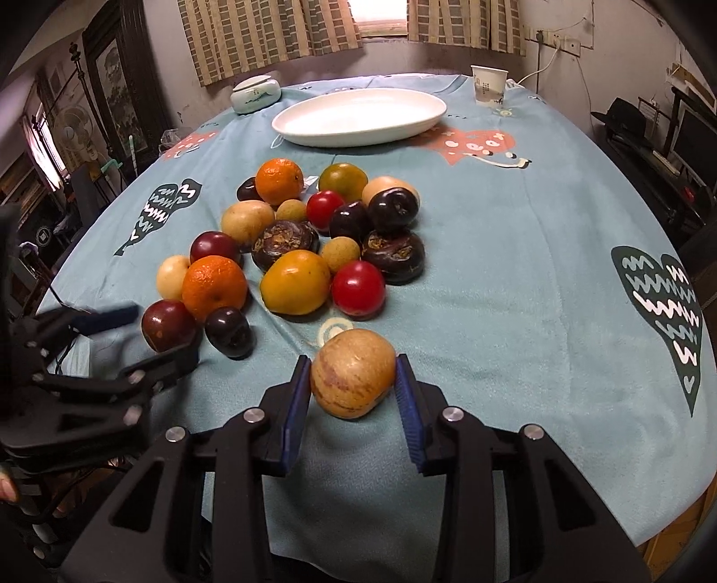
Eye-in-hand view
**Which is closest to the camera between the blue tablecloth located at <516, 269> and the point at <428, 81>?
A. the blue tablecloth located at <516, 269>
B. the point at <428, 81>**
A. the blue tablecloth located at <516, 269>

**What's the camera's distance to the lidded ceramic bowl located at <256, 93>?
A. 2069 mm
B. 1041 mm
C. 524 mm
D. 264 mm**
C. 524 mm

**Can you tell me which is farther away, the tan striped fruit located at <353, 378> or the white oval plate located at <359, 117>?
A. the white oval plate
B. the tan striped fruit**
A. the white oval plate

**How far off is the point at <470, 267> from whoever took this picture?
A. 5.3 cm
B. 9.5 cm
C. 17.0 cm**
C. 17.0 cm

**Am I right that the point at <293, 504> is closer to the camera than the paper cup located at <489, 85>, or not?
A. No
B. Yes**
B. Yes

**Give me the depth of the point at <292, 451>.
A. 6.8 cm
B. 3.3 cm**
A. 6.8 cm

